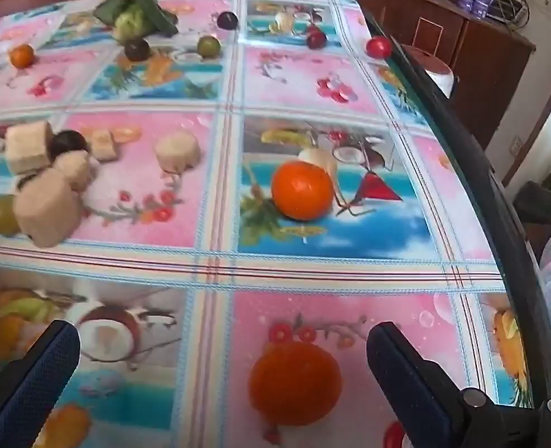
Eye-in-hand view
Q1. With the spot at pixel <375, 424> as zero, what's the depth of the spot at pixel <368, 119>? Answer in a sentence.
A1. How much farther the spot at pixel <368, 119> is than the spot at pixel <375, 424> from the camera: 0.148 meters.

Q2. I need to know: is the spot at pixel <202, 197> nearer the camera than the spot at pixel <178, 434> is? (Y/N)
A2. N

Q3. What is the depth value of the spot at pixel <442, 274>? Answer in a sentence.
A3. The camera sees the spot at pixel <442, 274> at a depth of 0.185 meters.

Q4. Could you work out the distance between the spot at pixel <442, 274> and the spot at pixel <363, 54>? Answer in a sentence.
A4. The spot at pixel <442, 274> and the spot at pixel <363, 54> are 0.306 meters apart.

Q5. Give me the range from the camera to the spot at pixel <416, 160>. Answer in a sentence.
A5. The image puts the spot at pixel <416, 160> at a depth of 0.251 meters.

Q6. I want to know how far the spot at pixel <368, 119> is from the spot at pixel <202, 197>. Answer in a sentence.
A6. The vector from the spot at pixel <368, 119> to the spot at pixel <202, 197> has a length of 0.164 meters.

